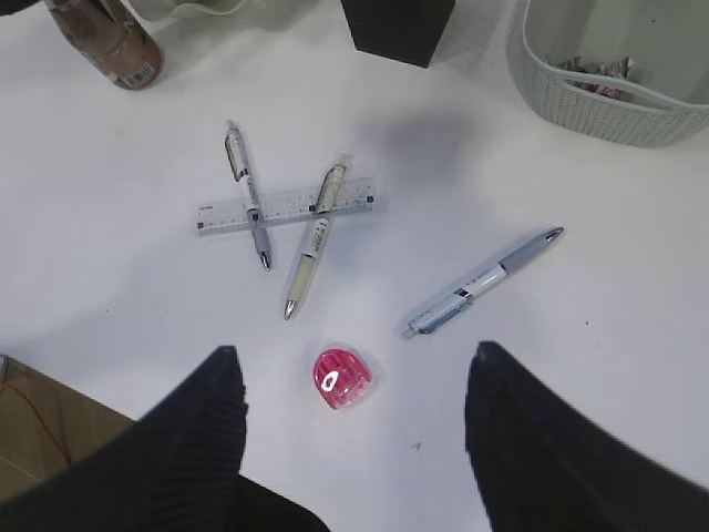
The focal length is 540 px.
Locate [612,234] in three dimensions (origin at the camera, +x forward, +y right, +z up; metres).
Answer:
(0.412, 0.193, 0.008)

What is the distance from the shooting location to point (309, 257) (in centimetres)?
44.7

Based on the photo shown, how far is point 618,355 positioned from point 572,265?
0.07m

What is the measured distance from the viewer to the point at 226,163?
0.50m

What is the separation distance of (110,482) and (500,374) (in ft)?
0.21

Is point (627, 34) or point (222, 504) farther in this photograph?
point (627, 34)

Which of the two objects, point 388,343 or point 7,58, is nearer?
point 388,343

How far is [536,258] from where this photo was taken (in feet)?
1.37

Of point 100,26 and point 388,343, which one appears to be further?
point 100,26

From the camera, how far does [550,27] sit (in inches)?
17.66

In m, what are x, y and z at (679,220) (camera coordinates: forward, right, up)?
(0.406, 0.239, 0.018)

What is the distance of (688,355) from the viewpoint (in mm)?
380

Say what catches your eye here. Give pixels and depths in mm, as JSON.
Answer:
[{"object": "blue pen", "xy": [482, 283], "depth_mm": 411}, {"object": "pink sharpener", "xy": [341, 380], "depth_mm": 404}, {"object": "ruler", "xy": [286, 206], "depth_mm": 466}]

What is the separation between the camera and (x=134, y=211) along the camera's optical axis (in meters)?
0.50

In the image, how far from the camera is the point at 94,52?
1.576 ft

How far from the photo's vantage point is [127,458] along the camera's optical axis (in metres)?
0.08

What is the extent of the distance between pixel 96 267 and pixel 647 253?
45.8 cm

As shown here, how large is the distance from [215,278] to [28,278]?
0.612 feet
